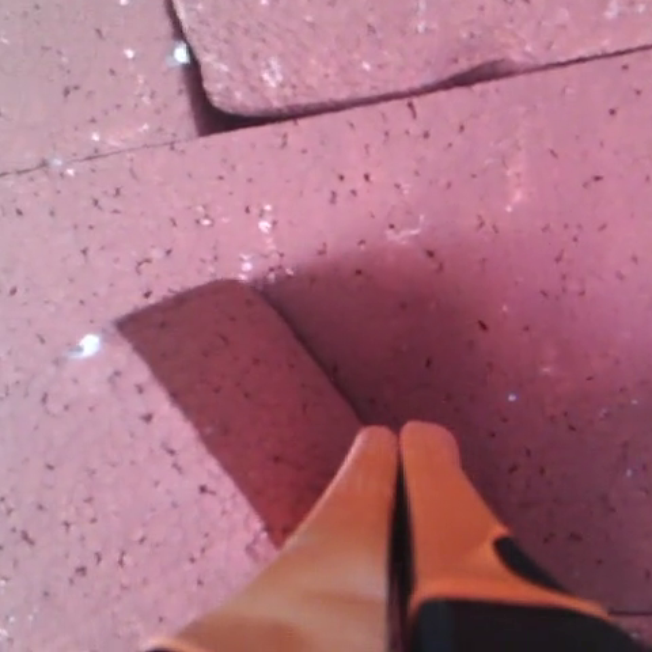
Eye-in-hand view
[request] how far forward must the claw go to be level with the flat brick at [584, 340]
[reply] I'd say 27 mm.
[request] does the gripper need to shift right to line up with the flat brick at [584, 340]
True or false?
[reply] true
